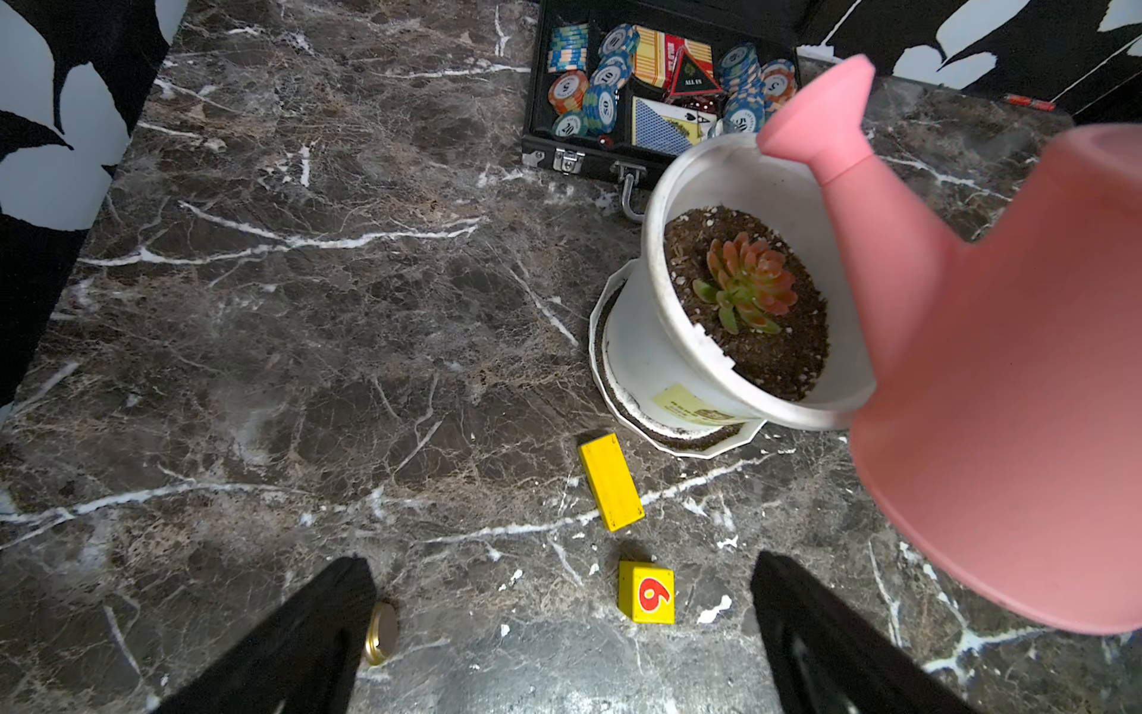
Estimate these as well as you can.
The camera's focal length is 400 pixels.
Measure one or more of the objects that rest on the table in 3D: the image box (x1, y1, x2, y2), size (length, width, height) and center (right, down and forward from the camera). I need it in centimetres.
- yellow rectangular block: [618, 561, 675, 624]; [3.1, 2.9, 3.0]; [4.8, 14.6, 27.5] cm

